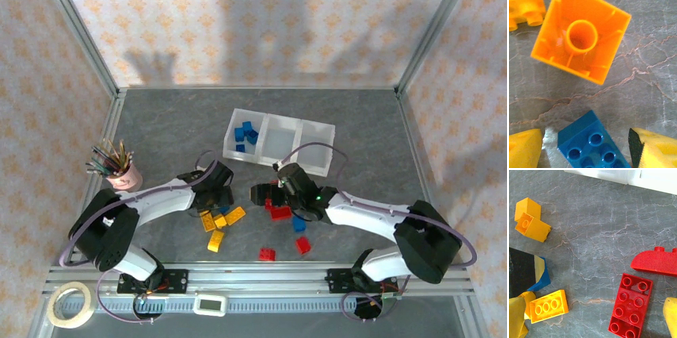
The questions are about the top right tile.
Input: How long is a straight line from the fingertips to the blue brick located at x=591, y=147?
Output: 0.4 inches
